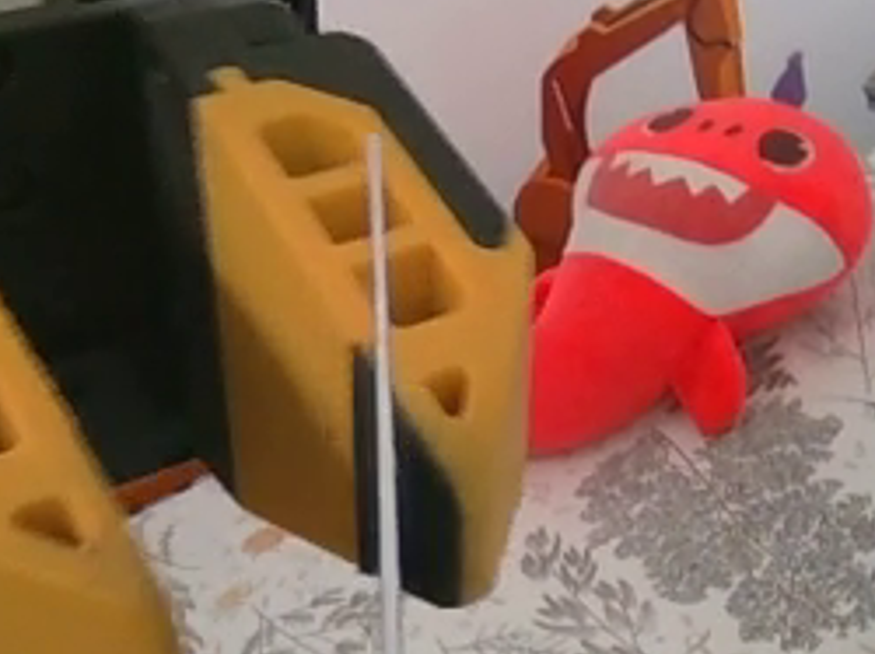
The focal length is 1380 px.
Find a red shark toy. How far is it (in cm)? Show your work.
Location: (715, 243)
Edges: (538, 451), (803, 108)
Apparent size = √((803 − 538)² + (451 − 108)²) = 433 px
Actual size ≈ 18.0 cm
Depth = focal length × actual size / apparent size = 1380 × 18.0 / 433 = 57.4 cm
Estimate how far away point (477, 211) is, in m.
0.15
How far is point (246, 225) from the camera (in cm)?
15.3
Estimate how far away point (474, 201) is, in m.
0.15
